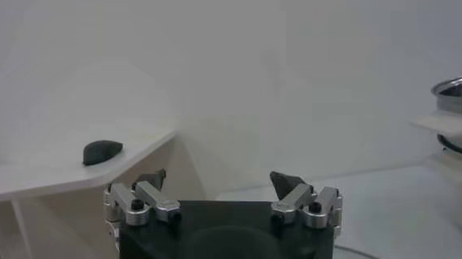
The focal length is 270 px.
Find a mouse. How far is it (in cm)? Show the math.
Pixel: (101, 150)
Edges: (84, 156), (122, 144)
Size in the image = sqrt((122 - 84)^2 + (156 - 144)^2) = 40 px
Actual size: about 8.4 cm
Depth = focal length * actual size / size in the image = 270 * 8.4 / 40 = 56.7 cm
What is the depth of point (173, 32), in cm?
69.8
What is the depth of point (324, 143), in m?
0.676
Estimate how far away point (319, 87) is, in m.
0.654
